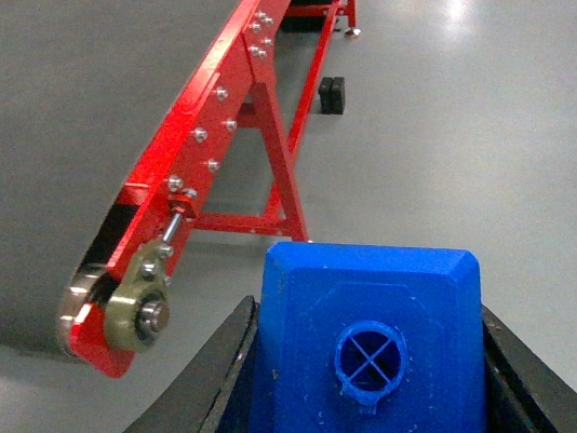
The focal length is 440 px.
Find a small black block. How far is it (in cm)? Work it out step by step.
Location: (335, 95)
Edge pixels: (331, 77), (331, 113)
Span in pixels = 113 − 77 = 36 px
True span ≈ 15.1 cm
Depth = focal length × true span / span in pixels = 440 × 15.1 / 36 = 184.6 cm
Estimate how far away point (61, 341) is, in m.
0.38
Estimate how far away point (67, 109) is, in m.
0.57
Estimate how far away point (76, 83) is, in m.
0.62
